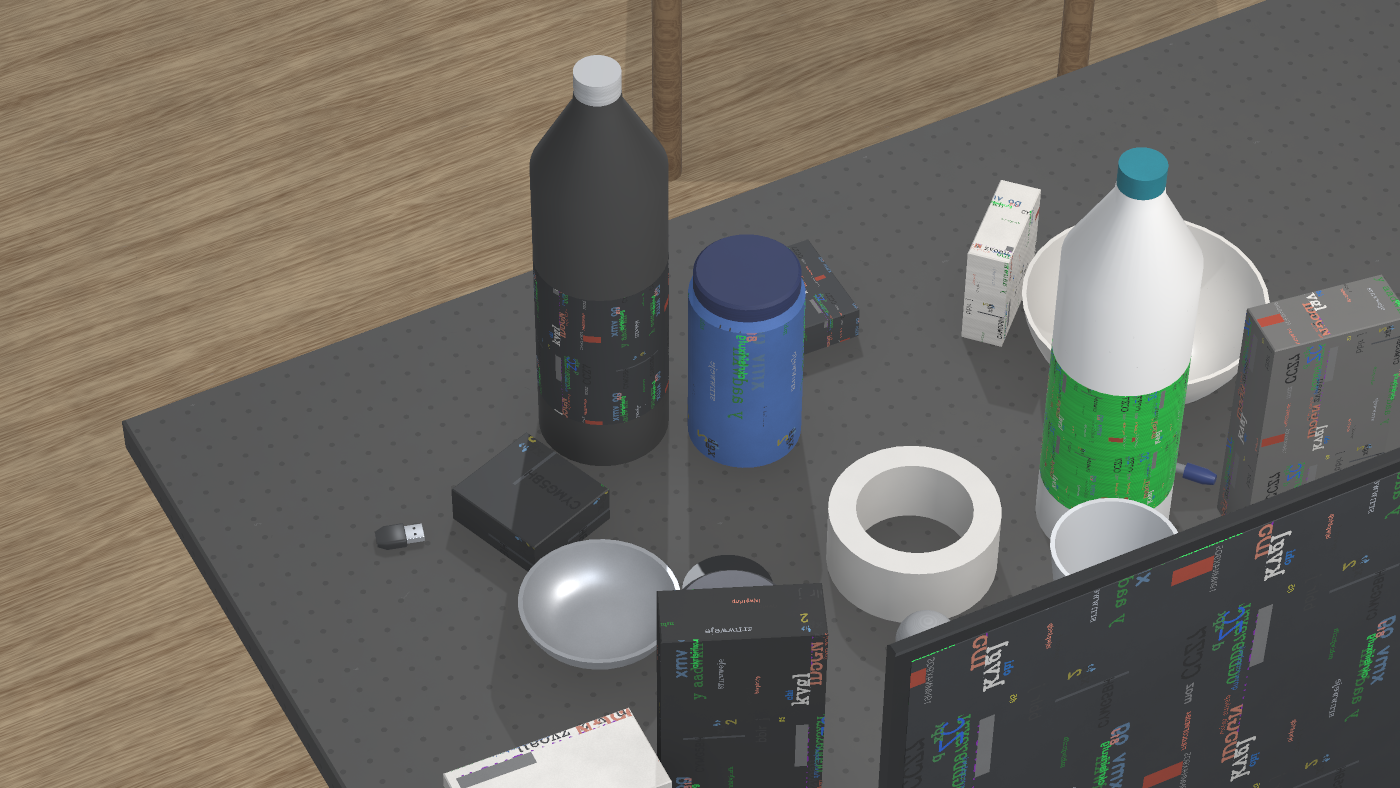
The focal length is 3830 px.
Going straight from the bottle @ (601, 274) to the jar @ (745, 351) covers 0.4 feet.
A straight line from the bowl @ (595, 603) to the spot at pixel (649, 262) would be 0.7 feet long.
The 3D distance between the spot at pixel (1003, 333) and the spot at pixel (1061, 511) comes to 0.6 feet.
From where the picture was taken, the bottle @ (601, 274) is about 8.0 feet away.
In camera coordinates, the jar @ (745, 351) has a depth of 8.1 feet.
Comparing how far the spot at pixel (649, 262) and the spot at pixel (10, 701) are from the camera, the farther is the spot at pixel (10, 701).
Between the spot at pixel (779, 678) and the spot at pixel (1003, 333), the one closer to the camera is the spot at pixel (779, 678).
